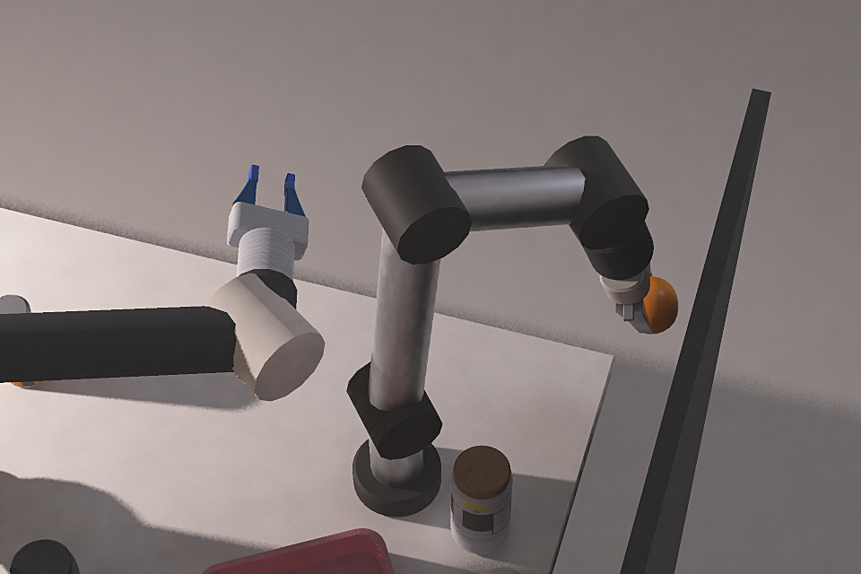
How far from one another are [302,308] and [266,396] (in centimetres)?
35.4

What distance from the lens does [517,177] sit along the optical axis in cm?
190.5

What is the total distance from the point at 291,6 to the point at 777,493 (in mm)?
1514

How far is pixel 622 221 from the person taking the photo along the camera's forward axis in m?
1.949

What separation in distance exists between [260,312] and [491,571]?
400 mm

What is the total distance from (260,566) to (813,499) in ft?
4.611

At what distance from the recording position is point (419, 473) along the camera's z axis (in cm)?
224.3

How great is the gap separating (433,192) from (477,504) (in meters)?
0.446

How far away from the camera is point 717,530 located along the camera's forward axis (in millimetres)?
3252

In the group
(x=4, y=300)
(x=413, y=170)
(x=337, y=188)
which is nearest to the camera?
(x=413, y=170)

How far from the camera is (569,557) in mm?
3223

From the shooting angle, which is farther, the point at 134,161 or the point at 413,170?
the point at 134,161

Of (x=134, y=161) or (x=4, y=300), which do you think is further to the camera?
(x=134, y=161)

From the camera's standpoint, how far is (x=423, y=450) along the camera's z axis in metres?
2.271

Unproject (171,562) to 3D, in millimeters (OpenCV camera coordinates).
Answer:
(-307, 327, 2221)

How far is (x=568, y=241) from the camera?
363.6 centimetres

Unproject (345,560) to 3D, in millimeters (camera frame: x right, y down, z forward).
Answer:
(-100, 324, 2217)

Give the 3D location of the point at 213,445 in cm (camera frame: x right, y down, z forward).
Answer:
(-26.9, 19.6, 231.9)

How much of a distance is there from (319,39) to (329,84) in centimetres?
13.4

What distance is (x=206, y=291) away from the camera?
2461 mm

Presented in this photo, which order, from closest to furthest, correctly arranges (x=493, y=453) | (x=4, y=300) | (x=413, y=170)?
(x=413, y=170) → (x=493, y=453) → (x=4, y=300)

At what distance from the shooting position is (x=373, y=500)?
7.334 feet
